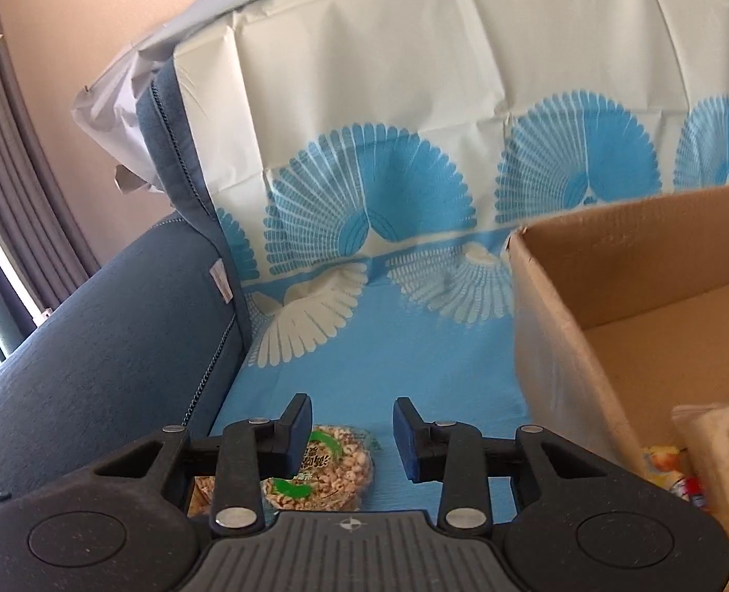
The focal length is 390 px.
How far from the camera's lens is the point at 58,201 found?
678mm

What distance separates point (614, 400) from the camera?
0.115m

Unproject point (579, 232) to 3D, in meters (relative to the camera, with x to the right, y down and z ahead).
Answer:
(0.150, -0.046, 0.240)

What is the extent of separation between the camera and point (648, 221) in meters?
0.231

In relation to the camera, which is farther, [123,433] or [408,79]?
[408,79]

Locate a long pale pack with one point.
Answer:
(721, 459)

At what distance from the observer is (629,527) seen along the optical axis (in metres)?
0.045

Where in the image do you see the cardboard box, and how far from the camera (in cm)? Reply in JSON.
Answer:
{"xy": [565, 360], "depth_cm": 16.2}

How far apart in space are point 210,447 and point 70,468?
210 millimetres

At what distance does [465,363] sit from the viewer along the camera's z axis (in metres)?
0.335

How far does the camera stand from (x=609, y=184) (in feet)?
1.430

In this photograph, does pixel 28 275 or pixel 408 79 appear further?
pixel 28 275

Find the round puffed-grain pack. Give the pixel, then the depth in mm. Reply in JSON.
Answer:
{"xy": [328, 472], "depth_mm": 250}

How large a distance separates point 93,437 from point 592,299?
0.394m

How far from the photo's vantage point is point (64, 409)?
214 mm

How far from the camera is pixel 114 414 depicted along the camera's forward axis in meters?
0.248

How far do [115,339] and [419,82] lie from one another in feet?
1.425

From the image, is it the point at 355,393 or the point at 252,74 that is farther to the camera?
the point at 252,74

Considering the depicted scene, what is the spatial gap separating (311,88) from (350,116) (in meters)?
0.063

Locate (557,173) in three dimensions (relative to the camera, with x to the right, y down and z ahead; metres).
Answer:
(0.247, -0.158, 0.437)
